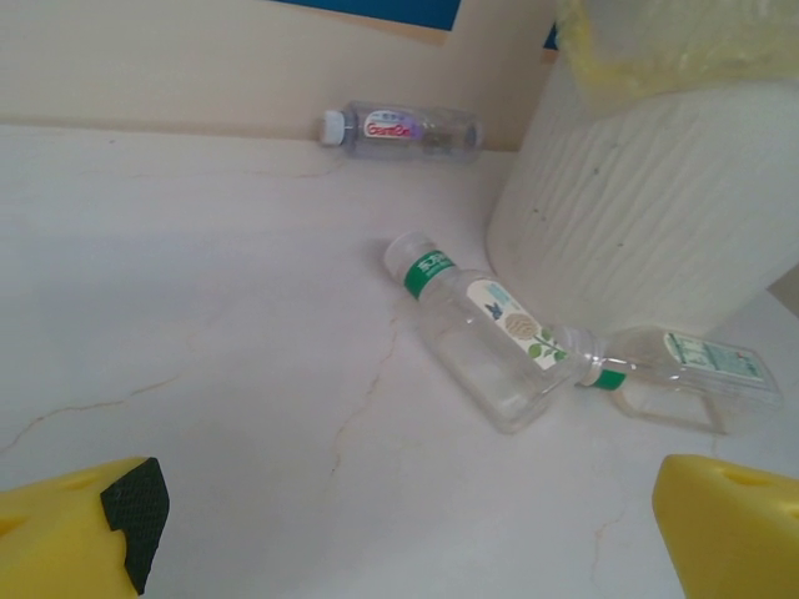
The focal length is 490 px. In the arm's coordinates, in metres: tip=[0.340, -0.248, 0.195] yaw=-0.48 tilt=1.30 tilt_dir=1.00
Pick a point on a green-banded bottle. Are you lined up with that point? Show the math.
Green-banded bottle: pixel (482, 331)
Spot straight below the gripper: below the image
Offset right in the image: about 0.089 m
Offset up in the image: about 0.176 m
Image right, in the arm's axes = (cos(yaw), sin(yaw)) = (cos(-0.48), sin(-0.48)) = (0.887, -0.462)
Image up, in the arm's axes = (-sin(yaw), cos(yaw)) = (0.462, 0.887)
Move = offset right * image right + offset up * image up = 0.089 * (0.887, -0.462) + 0.176 * (0.462, 0.887) = (0.160, 0.115) m
Target = tip + move = (0.340, -0.248) + (0.160, 0.115) = (0.500, -0.133) m
Distance to move = sqrt(0.160^2 + 0.115^2) = 0.197 m
Lined up (within 0.02 m)? 0.197 >= 0.02, so no
